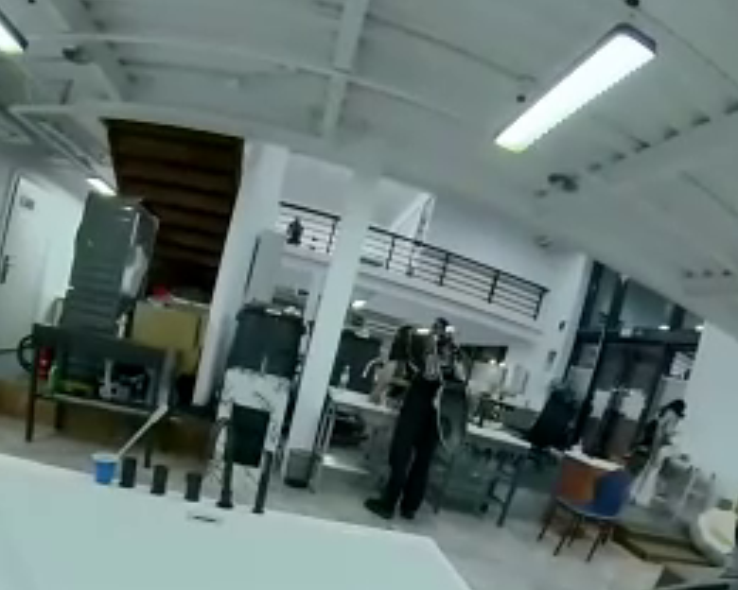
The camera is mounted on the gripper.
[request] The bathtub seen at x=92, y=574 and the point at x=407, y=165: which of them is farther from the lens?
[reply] point at x=407, y=165
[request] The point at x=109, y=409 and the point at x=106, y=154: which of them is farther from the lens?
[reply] point at x=106, y=154
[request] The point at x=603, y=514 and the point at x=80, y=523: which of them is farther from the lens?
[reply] point at x=603, y=514
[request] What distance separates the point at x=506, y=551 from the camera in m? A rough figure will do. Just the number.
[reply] 2.6
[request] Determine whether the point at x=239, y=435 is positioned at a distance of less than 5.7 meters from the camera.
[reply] yep
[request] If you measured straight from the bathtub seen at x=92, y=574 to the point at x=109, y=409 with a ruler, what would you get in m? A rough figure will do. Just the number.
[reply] 2.4
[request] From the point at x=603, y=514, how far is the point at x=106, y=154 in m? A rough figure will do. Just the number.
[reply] 6.1
